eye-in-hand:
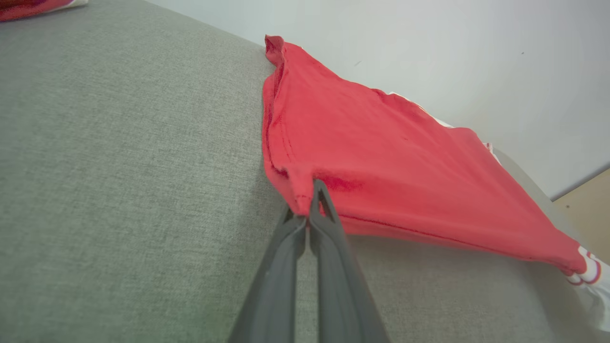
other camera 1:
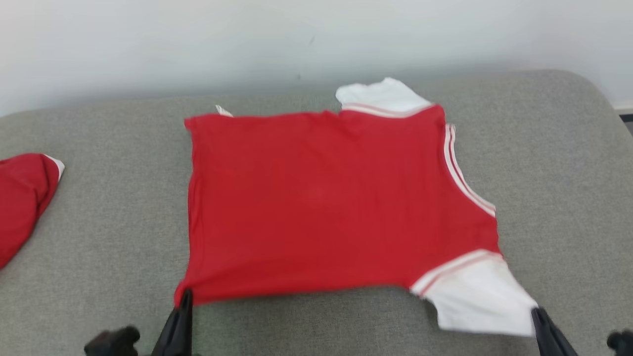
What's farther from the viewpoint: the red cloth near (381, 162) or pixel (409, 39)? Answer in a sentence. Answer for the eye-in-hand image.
Checking the red cloth near (381, 162) against pixel (409, 39), the farther from the camera turns out to be pixel (409, 39).

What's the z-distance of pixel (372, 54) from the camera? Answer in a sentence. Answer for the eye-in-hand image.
The camera sees pixel (372, 54) at a depth of 52.6 centimeters.

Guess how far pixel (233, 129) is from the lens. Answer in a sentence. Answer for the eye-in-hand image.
The camera sees pixel (233, 129) at a depth of 18.3 centimeters.

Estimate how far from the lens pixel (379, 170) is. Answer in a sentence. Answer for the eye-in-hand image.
The camera is separated from pixel (379, 170) by 21.9 centimeters.

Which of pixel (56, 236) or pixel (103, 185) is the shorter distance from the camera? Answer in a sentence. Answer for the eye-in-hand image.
In the depth comparison of pixel (56, 236) and pixel (103, 185), the closer one is pixel (56, 236).

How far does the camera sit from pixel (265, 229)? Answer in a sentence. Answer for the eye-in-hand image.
The depth of pixel (265, 229) is 14.6 centimeters.

